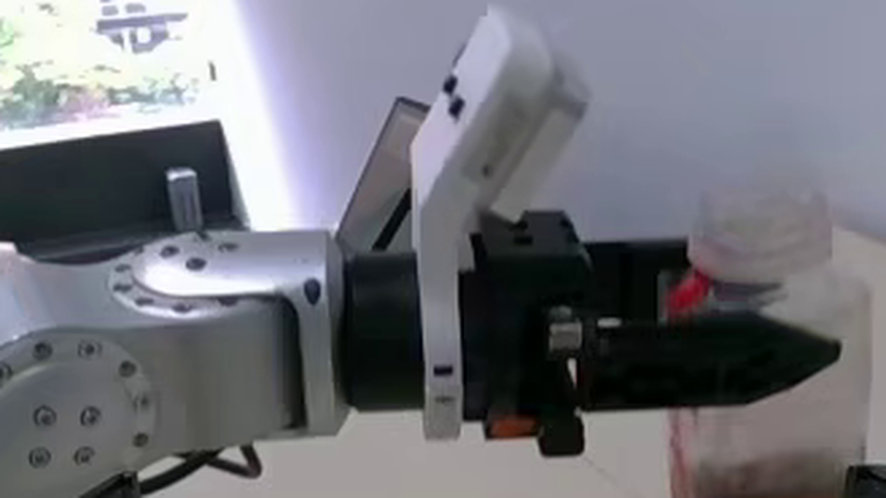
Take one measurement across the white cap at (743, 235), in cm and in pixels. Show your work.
True size: about 3.7 cm
Endpoints: (693, 235), (830, 235)
Apparent size = 830 - 693 = 137 px
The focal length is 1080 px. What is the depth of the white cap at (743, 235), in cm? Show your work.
Distance = focal length * true size / apparent size = 1080 * 3.7 / 137 = 29.2 cm
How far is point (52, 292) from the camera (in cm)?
28.0
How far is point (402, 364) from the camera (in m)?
0.306
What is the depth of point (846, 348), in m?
0.298
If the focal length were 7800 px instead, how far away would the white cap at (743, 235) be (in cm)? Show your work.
Distance = focal length * true size / apparent size = 7800 * 3.7 / 137 = 210.7 cm
